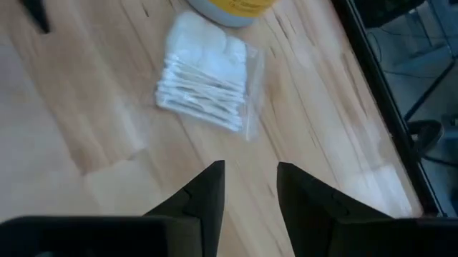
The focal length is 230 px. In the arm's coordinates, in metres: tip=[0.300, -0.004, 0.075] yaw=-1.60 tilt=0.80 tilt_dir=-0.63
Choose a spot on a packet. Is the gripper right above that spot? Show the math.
Packet: at (208, 79)
Going straight down, the gripper lands at: (185, 179)
Offset right in the picture ≈ 0.010 m
Offset up in the picture ≈ 0.082 m
Picture right, in the arm's axes = (cos(yaw), sin(yaw)) = (cos(-1.60), sin(-1.60)) = (-0.029, -1.000)
Picture up, in the arm's axes = (-sin(yaw), cos(yaw)) = (1.000, -0.029)
Move = offset right × picture right + offset up × picture up = 0.010 × (-0.029, -1.000) + 0.082 × (1.000, -0.029) = (0.082, -0.012) m
Goal = tip + move = (0.300, -0.004) + (0.082, -0.012) = (0.382, -0.016) m
Distance to move = √(0.082² + (-0.012)²) = 0.083 m
Lined up (within 0.02 m)? 0.083 ≥ 0.02, so no
